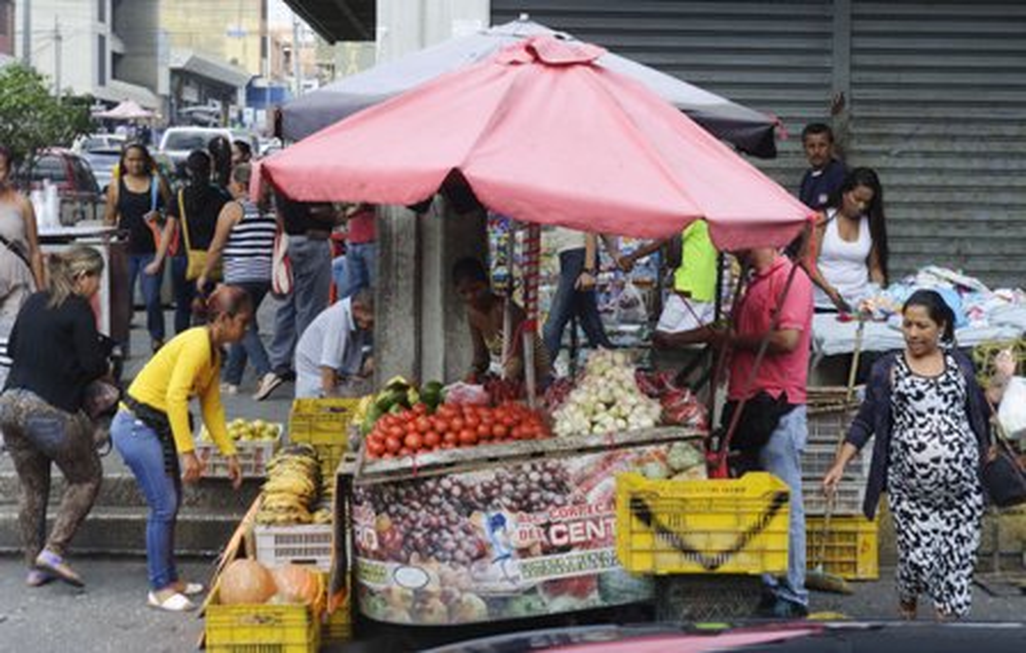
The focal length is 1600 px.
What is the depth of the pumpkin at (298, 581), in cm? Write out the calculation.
Edges: (274, 584), (324, 584)
Physical size ≈ 22.1 cm
Size in the image = 324 - 274 = 50 px
Distance from the camera = focal length × physical size / size in the image = 1600 × 22.1 / 50 = 707.2 cm
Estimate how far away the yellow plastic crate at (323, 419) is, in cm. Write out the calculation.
Edges: (287, 422), (352, 421)
Physical size ≈ 36.7 cm
Size in the image = √((352 - 287)² + (422 - 421)²) = 65 px
Distance from the camera = focal length × physical size / size in the image = 1600 × 36.7 / 65 = 903.4 cm
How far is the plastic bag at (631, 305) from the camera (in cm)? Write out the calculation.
Edges: (629, 281), (629, 323)
Physical size ≈ 28.6 cm
Size in the image = 323 - 281 = 42 px
Distance from the camera = focal length × physical size / size in the image = 1600 × 28.6 / 42 = 1089.5 cm
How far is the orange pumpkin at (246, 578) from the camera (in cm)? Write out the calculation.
Edges: (217, 585), (275, 585)
Physical size ≈ 25.2 cm
Size in the image = 275 - 217 = 58 px
Distance from the camera = focal length × physical size / size in the image = 1600 × 25.2 / 58 = 695.2 cm
